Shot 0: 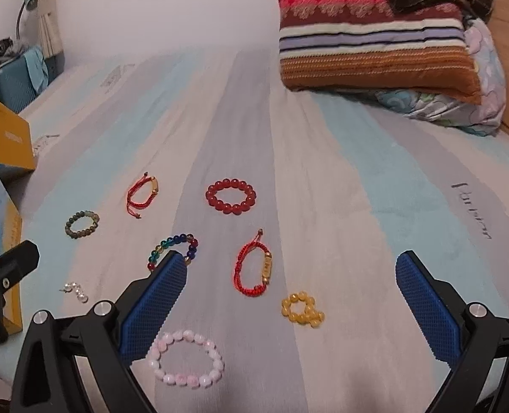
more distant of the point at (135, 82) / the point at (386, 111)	the point at (135, 82)
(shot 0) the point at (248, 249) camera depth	32.2 cm
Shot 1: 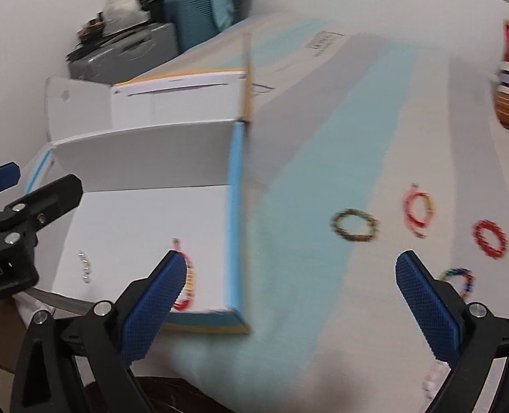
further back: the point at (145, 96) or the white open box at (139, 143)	the point at (145, 96)
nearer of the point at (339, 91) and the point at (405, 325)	the point at (405, 325)
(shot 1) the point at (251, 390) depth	23.0 cm
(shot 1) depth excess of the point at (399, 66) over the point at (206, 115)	19.8 cm
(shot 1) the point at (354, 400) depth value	20.4 cm
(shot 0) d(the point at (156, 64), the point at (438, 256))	117.4 cm
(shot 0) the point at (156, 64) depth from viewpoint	95.4 cm
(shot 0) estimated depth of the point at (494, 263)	25.7 cm
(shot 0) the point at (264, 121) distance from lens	60.1 cm
